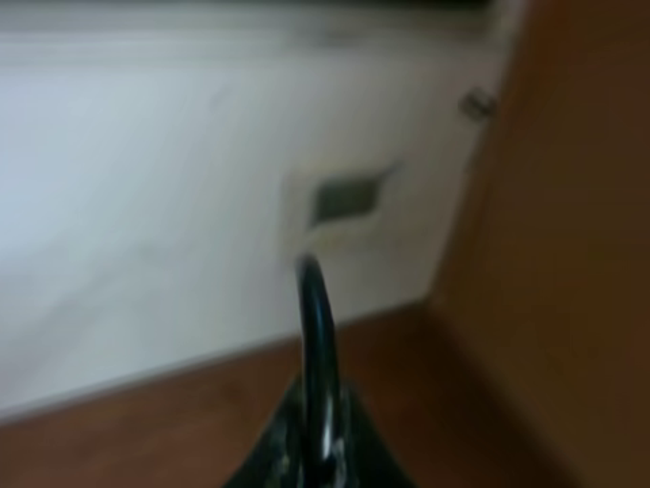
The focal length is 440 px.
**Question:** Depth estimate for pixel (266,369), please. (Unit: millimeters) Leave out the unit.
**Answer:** 558

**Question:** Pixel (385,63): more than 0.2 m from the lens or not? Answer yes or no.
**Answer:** yes

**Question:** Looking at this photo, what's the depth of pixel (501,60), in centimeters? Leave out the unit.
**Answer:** 47

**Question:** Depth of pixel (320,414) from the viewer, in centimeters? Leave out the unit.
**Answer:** 7

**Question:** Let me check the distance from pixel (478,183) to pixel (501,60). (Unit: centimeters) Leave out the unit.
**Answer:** 15

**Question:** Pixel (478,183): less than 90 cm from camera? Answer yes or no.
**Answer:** yes

